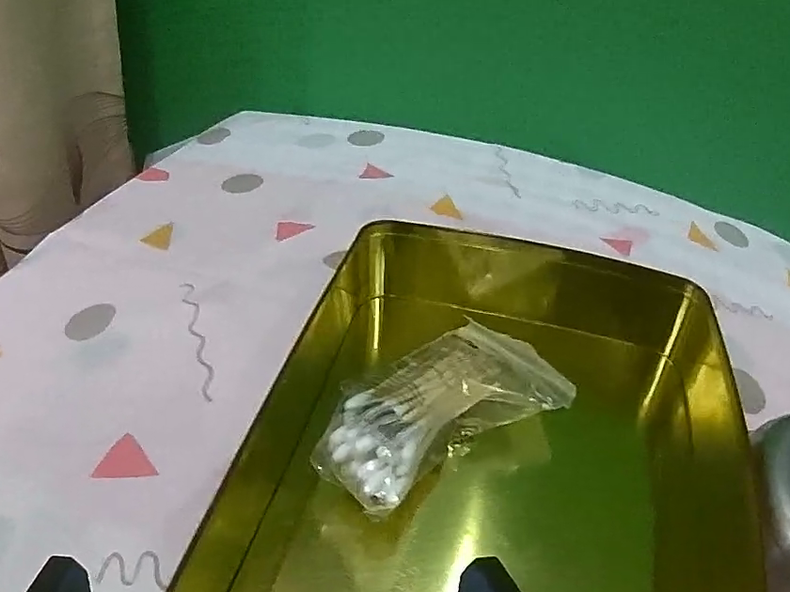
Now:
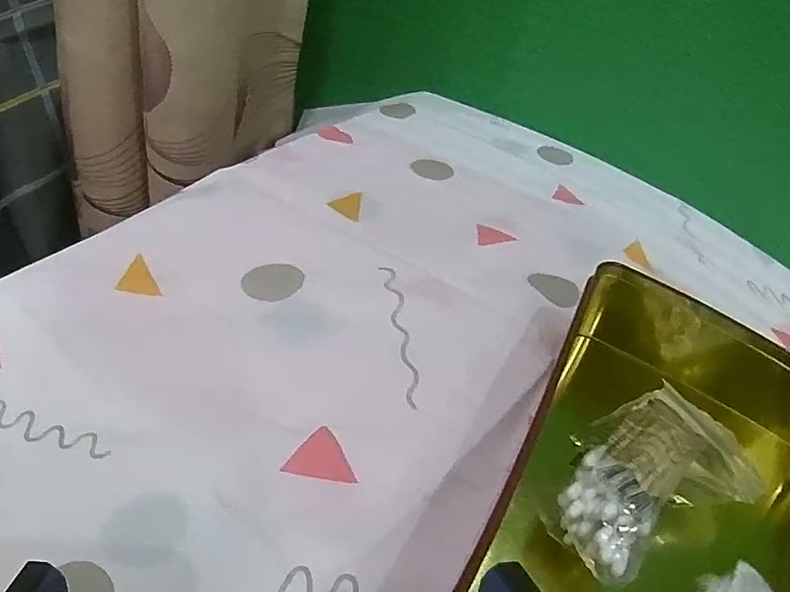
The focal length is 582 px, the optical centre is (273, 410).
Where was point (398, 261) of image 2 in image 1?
[198, 275]
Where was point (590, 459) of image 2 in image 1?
[349, 404]
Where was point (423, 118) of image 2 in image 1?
[237, 137]
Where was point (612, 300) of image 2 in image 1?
[393, 256]
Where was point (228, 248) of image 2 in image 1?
[53, 302]
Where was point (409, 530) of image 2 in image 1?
[203, 505]
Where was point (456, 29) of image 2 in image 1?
[257, 45]
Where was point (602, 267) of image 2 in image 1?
[367, 228]
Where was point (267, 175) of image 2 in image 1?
[88, 228]
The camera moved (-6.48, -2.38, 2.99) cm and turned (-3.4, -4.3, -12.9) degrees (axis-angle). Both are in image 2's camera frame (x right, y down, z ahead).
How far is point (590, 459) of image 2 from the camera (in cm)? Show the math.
Same point in image 1: (349, 404)
Lens distortion: too large to triangulate
Estimated depth: about 17.8 cm
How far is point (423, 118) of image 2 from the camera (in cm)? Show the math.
Same point in image 1: (237, 137)
Lens distortion: too large to triangulate
Estimated depth: about 43.6 cm
